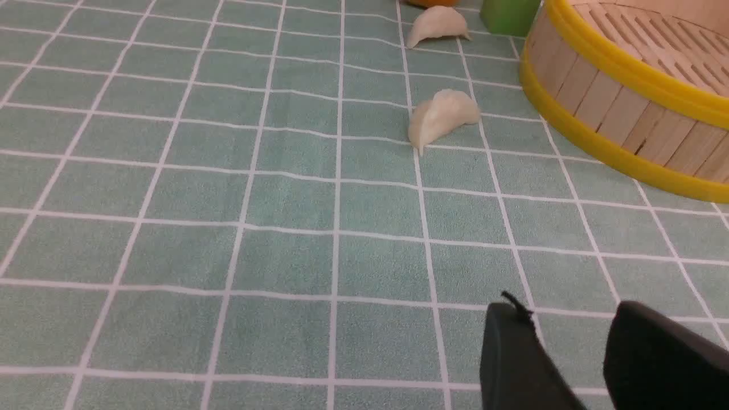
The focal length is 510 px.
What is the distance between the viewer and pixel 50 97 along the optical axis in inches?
11.91

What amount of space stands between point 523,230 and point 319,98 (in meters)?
0.156

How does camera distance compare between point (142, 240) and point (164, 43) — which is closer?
point (142, 240)

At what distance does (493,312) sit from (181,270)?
0.168 meters

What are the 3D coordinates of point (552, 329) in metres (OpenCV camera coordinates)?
(0.086, 0.055, 0.241)

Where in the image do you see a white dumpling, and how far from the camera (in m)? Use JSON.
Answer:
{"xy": [442, 117], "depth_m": 0.326}

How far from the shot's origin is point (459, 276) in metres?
0.254

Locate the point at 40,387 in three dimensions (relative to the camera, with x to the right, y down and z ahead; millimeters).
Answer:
(-121, 65, 191)

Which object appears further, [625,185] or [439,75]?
[439,75]

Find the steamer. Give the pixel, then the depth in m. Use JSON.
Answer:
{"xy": [597, 114], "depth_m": 0.322}

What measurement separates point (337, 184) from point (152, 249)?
10.1 cm

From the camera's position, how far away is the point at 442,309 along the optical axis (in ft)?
0.785

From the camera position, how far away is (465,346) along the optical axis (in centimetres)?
22.8

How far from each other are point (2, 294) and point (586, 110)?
1.070ft

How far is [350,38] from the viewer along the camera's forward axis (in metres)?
0.400

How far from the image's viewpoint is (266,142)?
30.3 centimetres

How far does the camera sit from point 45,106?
296 millimetres

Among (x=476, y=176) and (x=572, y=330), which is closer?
(x=572, y=330)

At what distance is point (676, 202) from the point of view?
319mm
